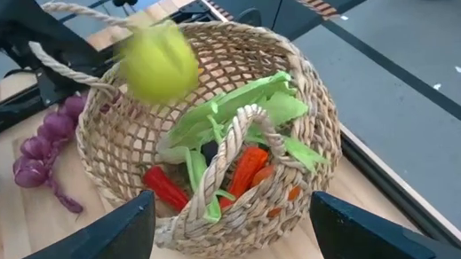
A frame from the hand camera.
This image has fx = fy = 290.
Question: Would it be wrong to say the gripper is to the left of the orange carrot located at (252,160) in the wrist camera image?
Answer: No

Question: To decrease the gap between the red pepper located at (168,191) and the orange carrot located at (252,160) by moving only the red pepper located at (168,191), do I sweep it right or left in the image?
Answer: Right

